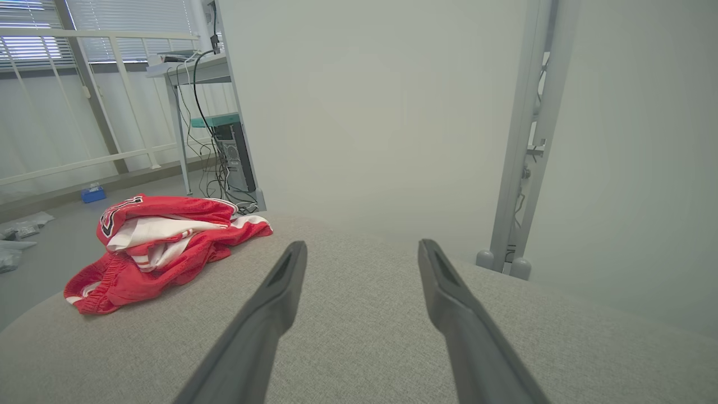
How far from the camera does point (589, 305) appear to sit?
32.7 centimetres

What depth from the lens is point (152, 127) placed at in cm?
208.2

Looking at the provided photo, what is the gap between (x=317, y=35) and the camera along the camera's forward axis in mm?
707

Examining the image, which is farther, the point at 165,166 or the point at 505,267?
the point at 165,166

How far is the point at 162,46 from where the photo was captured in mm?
1814

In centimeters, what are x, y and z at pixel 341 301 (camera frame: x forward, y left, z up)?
(32.6, 2.1, -9.0)

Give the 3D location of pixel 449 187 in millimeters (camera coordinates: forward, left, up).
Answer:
(649, -212, 87)

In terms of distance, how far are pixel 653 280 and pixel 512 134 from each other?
364 mm

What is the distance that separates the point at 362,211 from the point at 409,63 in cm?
41.7

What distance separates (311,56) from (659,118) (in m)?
0.747

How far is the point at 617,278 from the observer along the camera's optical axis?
20.03 inches

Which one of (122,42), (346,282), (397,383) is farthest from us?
(122,42)

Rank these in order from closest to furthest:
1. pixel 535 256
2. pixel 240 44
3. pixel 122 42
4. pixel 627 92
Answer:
pixel 627 92
pixel 535 256
pixel 240 44
pixel 122 42

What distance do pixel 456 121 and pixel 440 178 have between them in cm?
13.3

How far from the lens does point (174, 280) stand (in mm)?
366

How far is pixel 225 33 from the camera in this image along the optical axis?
2.982ft

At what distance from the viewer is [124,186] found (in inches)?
79.67

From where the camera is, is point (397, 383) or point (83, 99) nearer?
point (397, 383)

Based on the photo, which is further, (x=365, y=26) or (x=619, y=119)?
(x=365, y=26)

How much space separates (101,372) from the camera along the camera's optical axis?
0.263m

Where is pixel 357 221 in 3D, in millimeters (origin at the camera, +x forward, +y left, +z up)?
(890, 5, 11)

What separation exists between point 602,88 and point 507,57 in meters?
0.159

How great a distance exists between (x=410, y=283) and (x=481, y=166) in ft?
1.181
